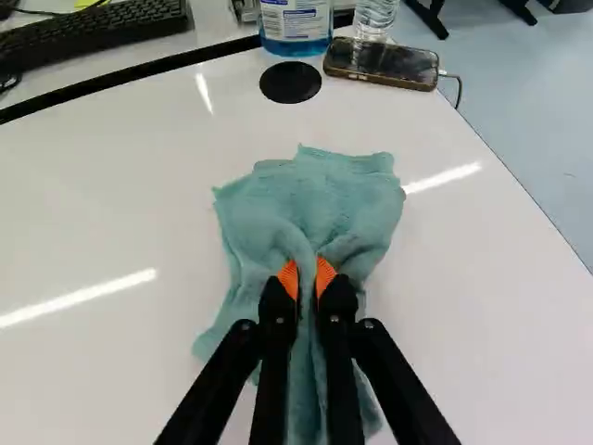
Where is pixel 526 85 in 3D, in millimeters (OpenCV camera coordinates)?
(1523, -997, 1457)

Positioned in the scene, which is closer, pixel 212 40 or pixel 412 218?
pixel 412 218

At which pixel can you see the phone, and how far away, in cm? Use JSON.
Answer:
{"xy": [382, 64], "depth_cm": 31.6}

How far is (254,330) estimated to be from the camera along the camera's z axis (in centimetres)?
12.3

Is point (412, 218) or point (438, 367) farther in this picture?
point (412, 218)

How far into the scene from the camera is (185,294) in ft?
0.684

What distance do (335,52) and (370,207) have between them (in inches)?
11.37

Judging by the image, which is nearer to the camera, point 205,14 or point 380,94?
point 380,94

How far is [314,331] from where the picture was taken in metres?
0.125

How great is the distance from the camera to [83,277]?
0.214 m

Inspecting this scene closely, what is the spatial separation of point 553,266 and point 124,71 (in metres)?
0.612

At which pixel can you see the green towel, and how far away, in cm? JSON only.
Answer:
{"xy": [319, 199], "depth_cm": 17.6}

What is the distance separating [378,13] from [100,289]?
485mm

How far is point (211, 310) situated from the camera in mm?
203

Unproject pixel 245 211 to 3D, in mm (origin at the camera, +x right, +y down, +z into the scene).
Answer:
(-48, -15, 177)

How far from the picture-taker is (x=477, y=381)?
0.180m

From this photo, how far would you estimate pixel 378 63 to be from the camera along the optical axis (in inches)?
12.46

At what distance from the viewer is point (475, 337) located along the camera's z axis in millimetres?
193

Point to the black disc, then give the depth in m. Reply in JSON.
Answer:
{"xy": [290, 82], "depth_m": 0.316}

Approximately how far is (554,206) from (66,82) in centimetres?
185.9
